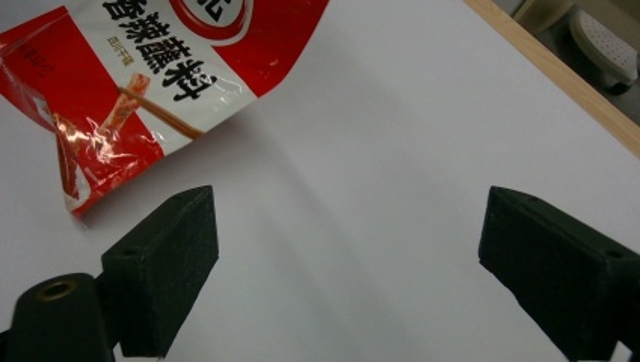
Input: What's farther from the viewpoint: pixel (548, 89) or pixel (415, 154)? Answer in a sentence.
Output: As for pixel (548, 89) and pixel (415, 154), the farther away is pixel (548, 89).
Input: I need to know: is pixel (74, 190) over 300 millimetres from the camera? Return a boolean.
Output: False
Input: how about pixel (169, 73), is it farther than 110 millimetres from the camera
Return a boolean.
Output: True
